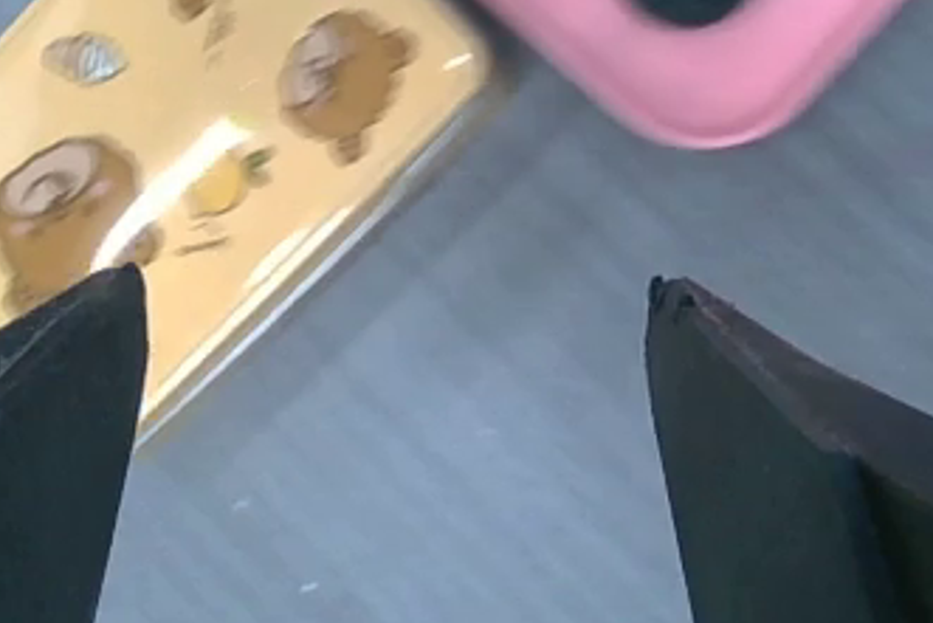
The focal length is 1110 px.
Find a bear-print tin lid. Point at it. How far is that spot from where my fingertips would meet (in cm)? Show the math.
Where the fingertips would meet: pixel (389, 304), depth ≈ 14.9 cm
Bear-print tin lid: pixel (232, 80), depth ≈ 31.1 cm
Forward = object depth − fingertip depth = 31.1 − 14.9 = 16.2 cm
Right of the fingertips ≈ -4.7 cm
Down from the fingertips ≈ -4.3 cm
Total distance = √(forward² + right² + down²) = √(16.2² + (-4.7)² + (-4.3)²) = 17.4 cm
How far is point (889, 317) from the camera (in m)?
0.32
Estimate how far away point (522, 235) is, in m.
0.34
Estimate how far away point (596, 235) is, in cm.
33.8
